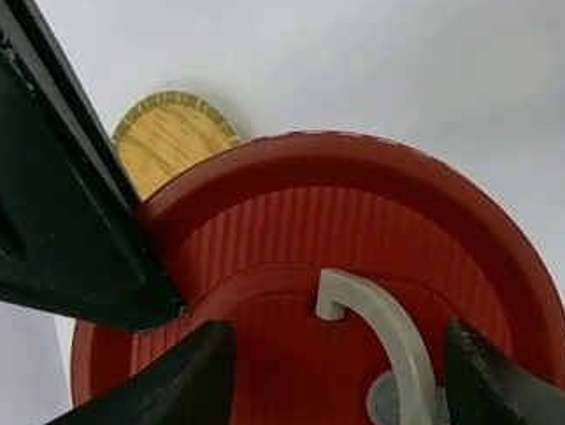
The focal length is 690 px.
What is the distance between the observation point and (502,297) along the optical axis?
15.0 centimetres

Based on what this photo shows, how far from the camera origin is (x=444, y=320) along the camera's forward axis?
0.151m

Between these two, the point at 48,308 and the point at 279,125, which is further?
the point at 279,125

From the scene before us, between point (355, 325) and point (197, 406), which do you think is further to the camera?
point (355, 325)

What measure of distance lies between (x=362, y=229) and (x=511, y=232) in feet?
0.108

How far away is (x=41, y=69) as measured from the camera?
13.8 cm

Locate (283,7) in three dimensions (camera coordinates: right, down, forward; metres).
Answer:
(0.001, -0.131, 0.447)

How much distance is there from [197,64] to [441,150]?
0.206m

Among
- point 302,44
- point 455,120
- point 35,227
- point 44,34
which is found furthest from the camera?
point 302,44

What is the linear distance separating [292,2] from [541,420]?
15.42 inches

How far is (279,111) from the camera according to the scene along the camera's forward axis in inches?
18.01

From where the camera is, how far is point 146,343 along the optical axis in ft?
0.533

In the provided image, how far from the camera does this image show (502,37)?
0.352 m

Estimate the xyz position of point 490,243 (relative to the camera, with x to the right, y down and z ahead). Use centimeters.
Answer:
(4.6, 0.7, 14.8)

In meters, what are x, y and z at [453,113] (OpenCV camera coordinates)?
(0.094, -0.054, 0.375)

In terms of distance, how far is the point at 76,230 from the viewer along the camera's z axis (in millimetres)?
143

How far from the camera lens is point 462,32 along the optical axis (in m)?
0.367

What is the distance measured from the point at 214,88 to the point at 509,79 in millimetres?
219

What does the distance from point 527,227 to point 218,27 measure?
0.258m

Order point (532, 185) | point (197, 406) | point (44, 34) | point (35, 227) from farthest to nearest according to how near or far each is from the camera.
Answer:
1. point (532, 185)
2. point (44, 34)
3. point (35, 227)
4. point (197, 406)

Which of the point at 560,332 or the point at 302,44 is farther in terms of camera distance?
the point at 302,44

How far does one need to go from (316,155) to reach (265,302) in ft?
0.116

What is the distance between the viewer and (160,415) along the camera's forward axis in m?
0.092
